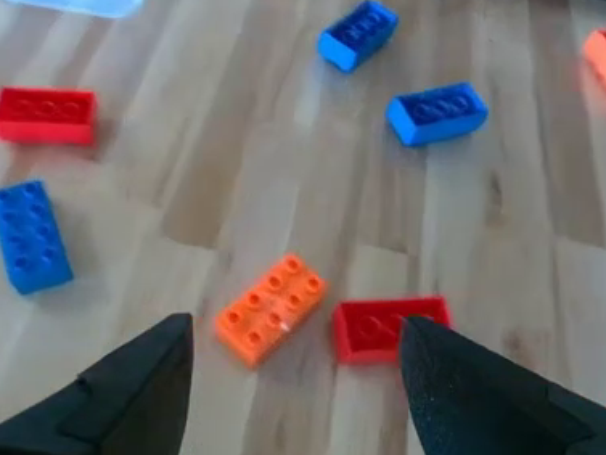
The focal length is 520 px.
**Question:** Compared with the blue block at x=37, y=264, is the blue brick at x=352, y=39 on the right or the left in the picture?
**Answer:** Right.

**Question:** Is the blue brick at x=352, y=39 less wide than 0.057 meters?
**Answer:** Yes.

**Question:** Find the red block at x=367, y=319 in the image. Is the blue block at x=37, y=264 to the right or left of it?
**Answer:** Left.

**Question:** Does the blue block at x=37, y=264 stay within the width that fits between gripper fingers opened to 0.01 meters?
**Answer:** No.

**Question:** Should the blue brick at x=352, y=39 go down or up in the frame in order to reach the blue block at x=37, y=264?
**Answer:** Down.

